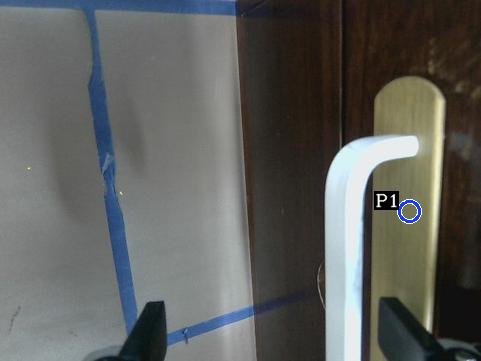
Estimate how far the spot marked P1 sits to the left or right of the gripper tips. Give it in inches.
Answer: 2.0 inches to the right
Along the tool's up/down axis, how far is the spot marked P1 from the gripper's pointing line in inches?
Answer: 2.0 inches up
